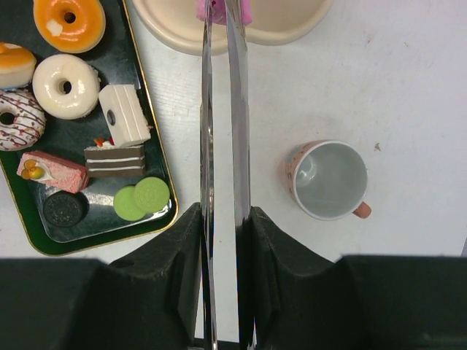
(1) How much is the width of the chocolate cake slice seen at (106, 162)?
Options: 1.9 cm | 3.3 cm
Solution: 3.3 cm
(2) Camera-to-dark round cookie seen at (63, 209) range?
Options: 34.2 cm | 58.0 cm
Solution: 34.2 cm
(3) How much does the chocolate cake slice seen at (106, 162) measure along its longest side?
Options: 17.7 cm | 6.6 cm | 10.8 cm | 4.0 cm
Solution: 6.6 cm
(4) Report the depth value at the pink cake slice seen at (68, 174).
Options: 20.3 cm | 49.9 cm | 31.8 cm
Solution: 31.8 cm
